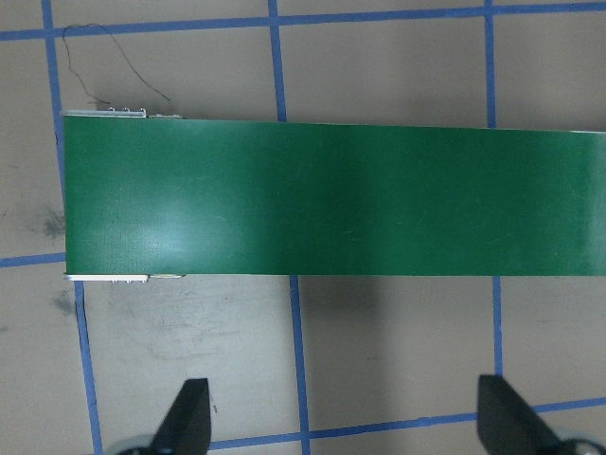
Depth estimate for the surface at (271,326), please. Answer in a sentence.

The surface at (271,326) lies at roughly 51.6 cm from the camera.

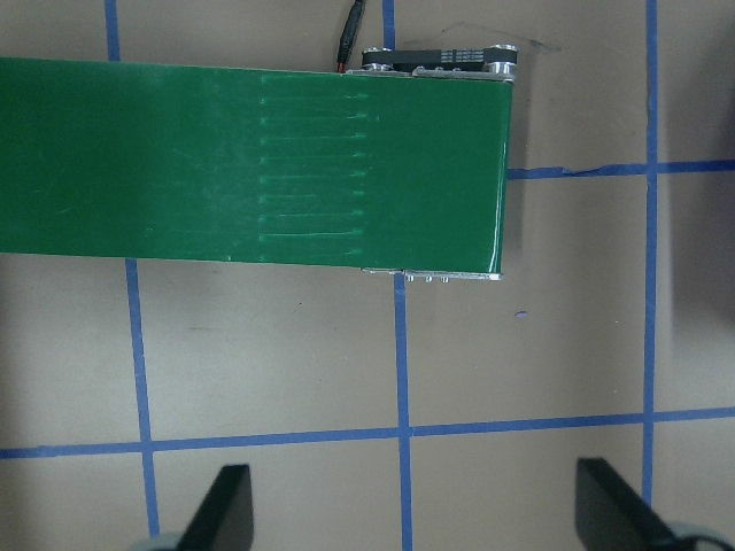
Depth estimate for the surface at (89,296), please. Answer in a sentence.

The surface at (89,296) lies at roughly 49.0 cm from the camera.

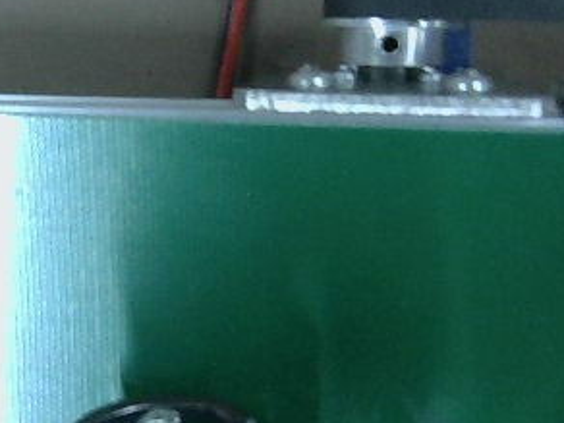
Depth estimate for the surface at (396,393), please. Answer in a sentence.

The surface at (396,393) lies at roughly 15.3 cm from the camera.

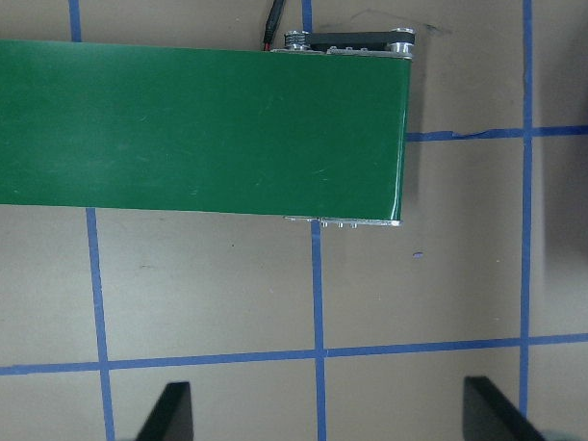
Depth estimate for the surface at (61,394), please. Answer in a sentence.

The surface at (61,394) lies at roughly 51.1 cm from the camera.

